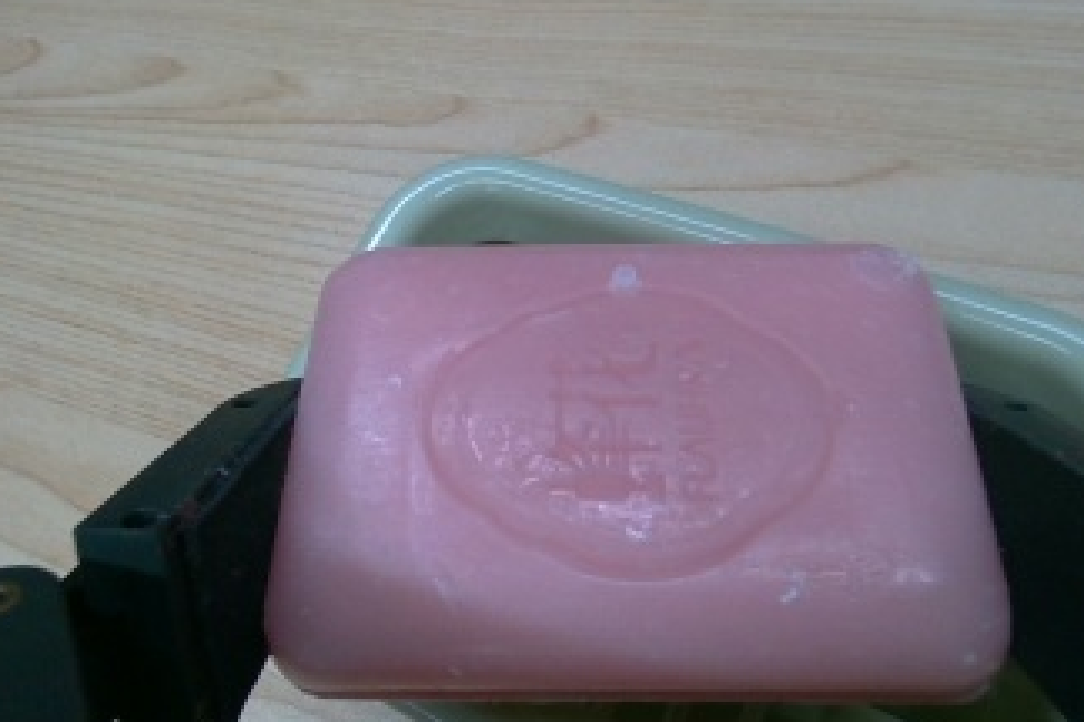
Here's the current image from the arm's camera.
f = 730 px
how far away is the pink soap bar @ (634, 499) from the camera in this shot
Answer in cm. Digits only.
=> 7.2
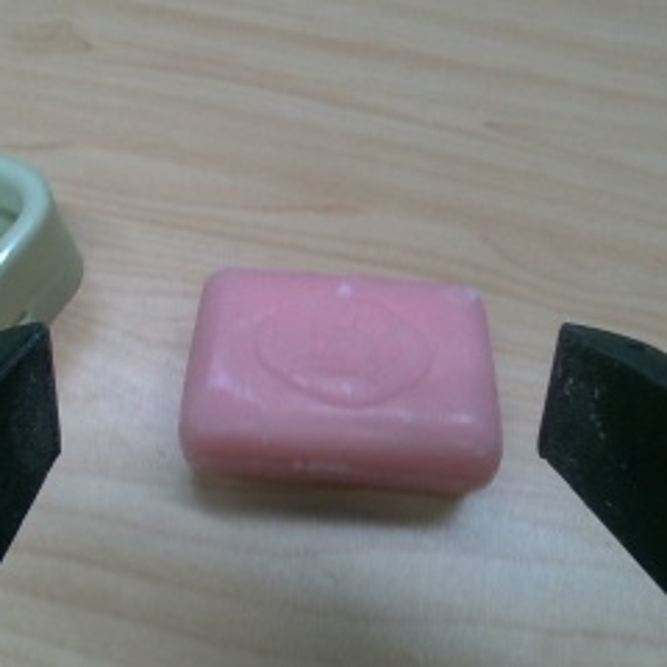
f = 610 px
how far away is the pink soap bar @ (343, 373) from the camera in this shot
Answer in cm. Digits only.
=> 14.6
